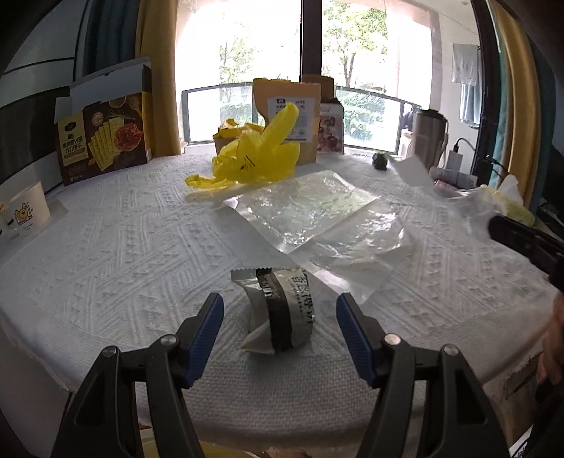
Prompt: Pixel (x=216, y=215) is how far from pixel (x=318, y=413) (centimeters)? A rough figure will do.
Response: 23

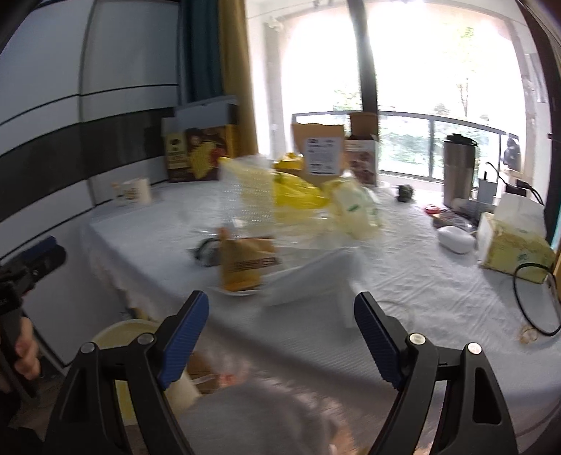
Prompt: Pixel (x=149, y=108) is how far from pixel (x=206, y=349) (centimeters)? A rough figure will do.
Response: 108

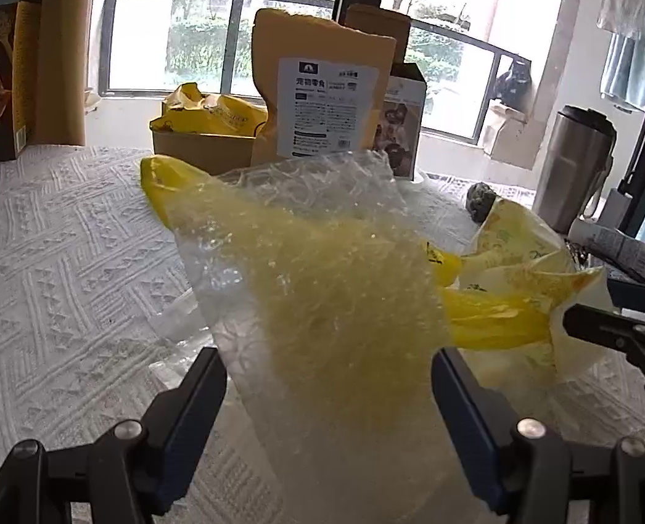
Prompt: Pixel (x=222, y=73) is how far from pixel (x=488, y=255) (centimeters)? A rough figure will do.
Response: 211

